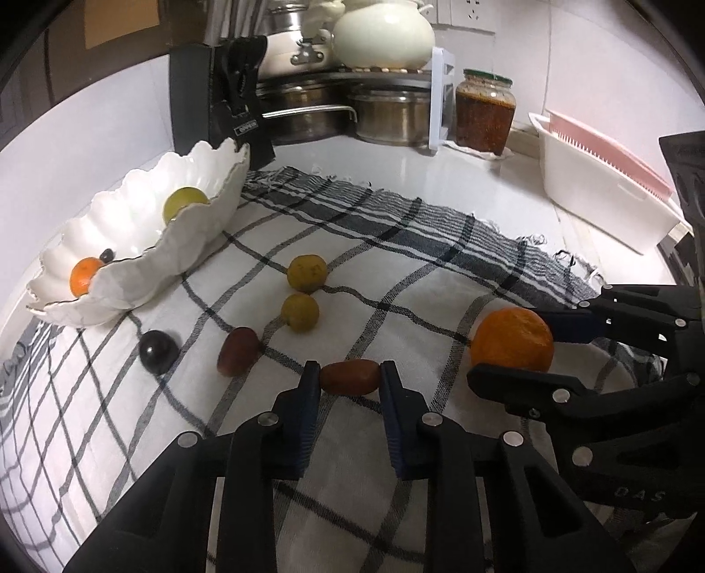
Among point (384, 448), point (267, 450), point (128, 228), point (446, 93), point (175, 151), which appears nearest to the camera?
point (267, 450)

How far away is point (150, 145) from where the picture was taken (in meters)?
0.308

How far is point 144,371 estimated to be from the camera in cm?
14.3

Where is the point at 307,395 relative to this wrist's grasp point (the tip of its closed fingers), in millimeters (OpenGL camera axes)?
(-15, 1, 39)

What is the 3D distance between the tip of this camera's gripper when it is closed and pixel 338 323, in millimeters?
38

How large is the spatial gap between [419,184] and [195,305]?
25.9 cm

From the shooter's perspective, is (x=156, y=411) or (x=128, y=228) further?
(x=128, y=228)

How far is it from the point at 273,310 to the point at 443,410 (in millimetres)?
120

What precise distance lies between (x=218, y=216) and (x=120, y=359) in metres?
0.138

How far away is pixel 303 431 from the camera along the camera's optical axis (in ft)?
0.243

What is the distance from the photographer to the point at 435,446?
0.215 feet

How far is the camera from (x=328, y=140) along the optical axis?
1.357 feet

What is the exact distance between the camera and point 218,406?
13.0 centimetres

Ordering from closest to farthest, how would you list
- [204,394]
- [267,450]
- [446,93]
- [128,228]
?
[267,450] < [204,394] < [128,228] < [446,93]

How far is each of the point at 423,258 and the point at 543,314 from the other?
0.101 meters

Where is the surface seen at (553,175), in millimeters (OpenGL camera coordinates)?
(254, 155, -239)

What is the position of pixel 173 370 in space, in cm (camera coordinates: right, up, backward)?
(-11.3, -4.5, -14.4)

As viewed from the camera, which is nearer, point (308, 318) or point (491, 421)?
point (491, 421)

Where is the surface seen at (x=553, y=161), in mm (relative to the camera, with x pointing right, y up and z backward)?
(247, 166, -225)

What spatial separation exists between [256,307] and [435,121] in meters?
0.324

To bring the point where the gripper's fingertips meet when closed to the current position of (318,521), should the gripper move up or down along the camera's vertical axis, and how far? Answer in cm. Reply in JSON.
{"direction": "down", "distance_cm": 6.5}

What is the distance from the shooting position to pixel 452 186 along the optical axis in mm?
280

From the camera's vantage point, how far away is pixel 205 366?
0.146 meters

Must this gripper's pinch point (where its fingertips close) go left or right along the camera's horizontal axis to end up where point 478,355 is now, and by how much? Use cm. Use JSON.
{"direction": "right", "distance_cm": 6.2}

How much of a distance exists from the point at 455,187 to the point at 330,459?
11.62 inches

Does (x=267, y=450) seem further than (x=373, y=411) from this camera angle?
No

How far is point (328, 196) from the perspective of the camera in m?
0.266
